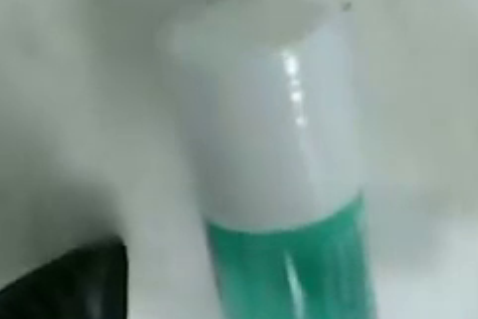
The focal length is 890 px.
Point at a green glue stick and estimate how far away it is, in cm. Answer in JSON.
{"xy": [264, 64], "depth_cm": 11.2}
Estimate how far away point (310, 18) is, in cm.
11.7
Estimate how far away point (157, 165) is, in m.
0.13
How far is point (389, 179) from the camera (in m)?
0.14
